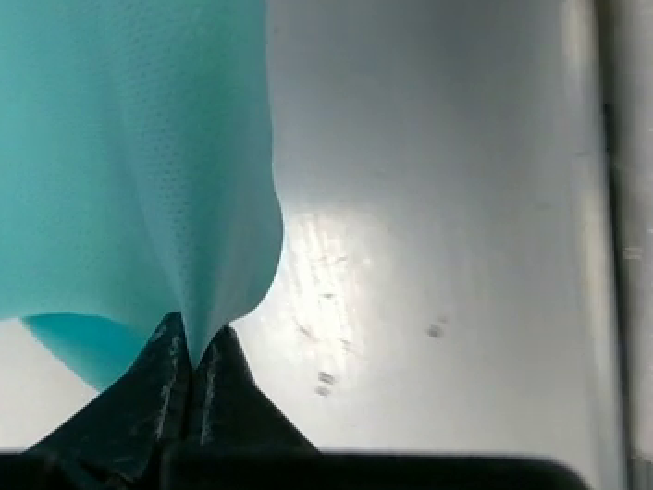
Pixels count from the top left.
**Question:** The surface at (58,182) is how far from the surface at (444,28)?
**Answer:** About 121mm.

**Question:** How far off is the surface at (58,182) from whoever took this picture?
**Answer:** About 216mm.

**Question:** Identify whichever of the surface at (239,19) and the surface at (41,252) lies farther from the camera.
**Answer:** The surface at (41,252).

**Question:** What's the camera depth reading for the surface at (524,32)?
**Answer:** About 204mm.

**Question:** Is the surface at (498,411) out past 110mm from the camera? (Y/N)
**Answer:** Y.

